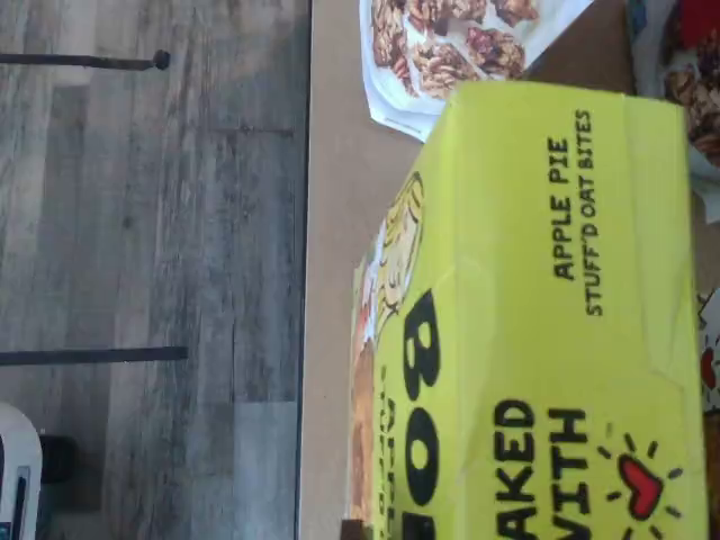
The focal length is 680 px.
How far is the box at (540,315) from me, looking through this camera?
12.2 cm
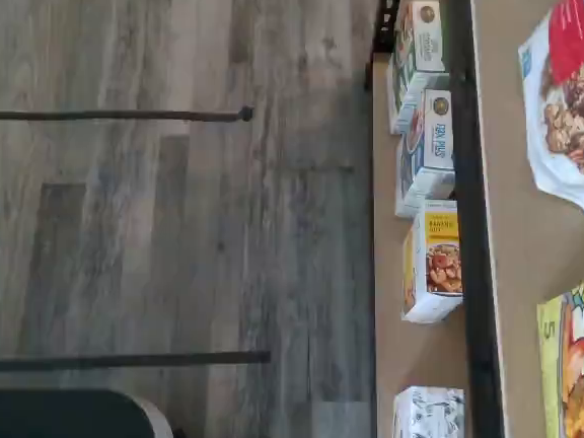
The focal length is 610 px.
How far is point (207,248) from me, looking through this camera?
107.2 cm
